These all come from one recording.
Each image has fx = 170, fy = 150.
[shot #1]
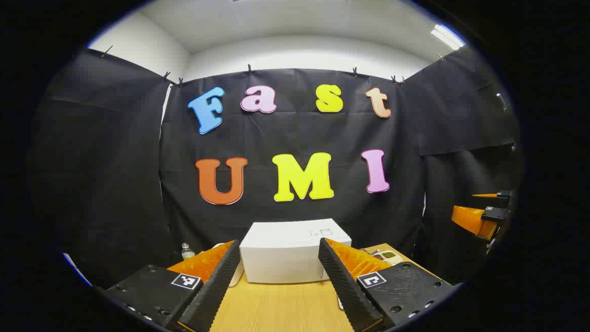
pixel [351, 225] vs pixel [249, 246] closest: Pixel [249, 246].
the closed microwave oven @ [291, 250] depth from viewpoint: 46.4 centimeters.
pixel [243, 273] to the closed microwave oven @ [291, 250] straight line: 31.5 centimeters.
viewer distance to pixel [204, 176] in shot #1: 79.1 centimeters.
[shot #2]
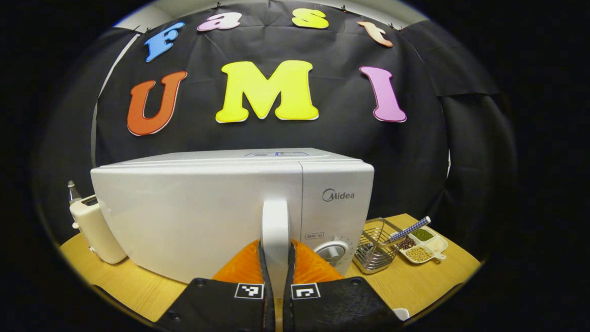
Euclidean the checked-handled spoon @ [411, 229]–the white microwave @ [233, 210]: 27.0 centimeters.
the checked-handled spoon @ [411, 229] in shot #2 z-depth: 20.0 centimeters.
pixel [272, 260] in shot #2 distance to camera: 10.6 centimeters.
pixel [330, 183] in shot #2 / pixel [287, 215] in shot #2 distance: 4.6 centimeters.
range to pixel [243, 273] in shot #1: 53.5 centimeters.
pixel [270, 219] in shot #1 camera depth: 83.1 centimeters.
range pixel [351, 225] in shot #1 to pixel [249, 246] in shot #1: 63.6 centimeters.
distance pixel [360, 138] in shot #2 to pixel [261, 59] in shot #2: 48.1 centimeters.
